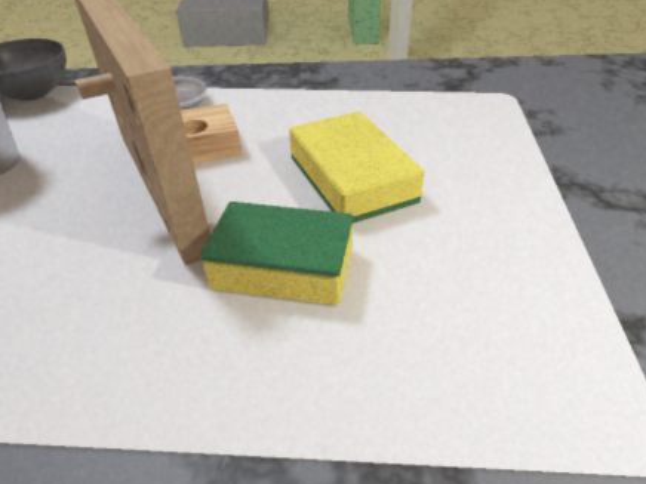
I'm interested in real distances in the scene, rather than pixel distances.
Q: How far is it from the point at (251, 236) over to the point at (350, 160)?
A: approximately 11.7 cm
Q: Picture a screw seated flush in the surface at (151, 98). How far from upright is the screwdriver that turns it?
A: approximately 90°
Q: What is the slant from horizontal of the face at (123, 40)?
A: approximately 0°
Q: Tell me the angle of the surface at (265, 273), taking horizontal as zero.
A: approximately 89°
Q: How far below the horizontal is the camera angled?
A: approximately 42°
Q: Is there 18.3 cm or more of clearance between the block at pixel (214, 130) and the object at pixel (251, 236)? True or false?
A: false
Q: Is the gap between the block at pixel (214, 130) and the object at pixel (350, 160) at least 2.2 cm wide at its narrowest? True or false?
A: true
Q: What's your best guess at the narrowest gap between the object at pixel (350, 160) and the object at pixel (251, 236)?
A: approximately 2.4 cm
